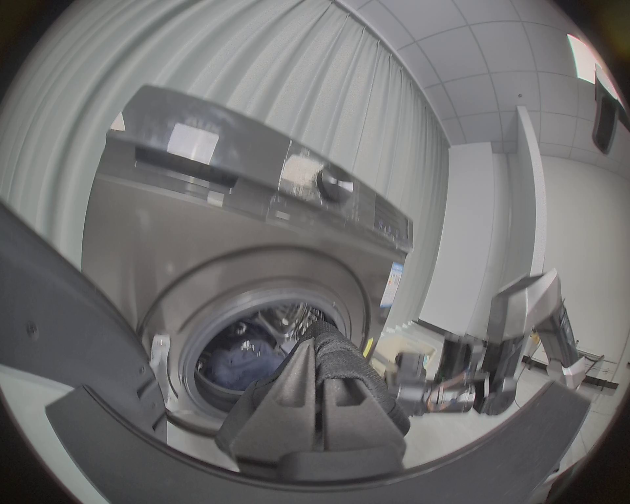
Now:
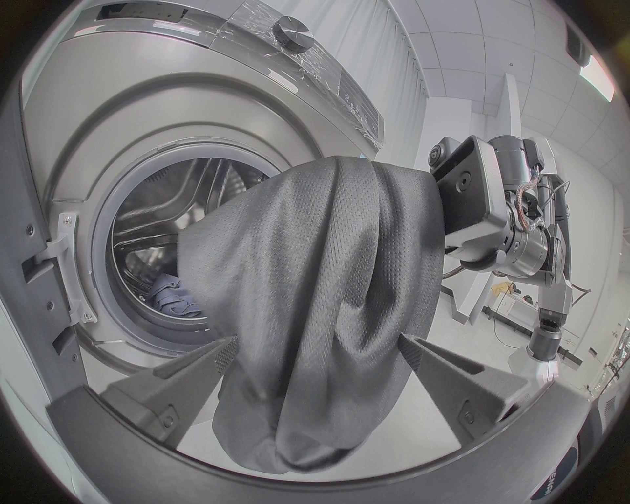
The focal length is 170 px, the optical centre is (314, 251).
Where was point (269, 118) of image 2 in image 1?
[318, 264]
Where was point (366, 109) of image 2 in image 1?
[397, 223]
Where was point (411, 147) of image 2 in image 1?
[440, 203]
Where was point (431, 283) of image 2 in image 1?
moved
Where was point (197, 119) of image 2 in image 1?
[264, 277]
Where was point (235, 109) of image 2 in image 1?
[292, 264]
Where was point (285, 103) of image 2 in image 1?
[331, 252]
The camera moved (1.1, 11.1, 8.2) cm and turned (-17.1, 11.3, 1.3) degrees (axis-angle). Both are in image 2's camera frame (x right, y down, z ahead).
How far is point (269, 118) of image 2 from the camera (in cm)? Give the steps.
In image 1: (318, 264)
Lens distortion: too large to triangulate
Depth by eye ~ 17.9 cm
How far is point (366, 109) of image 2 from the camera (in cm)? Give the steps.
In image 1: (397, 223)
Lens distortion: too large to triangulate
Depth by eye ~ 27.2 cm
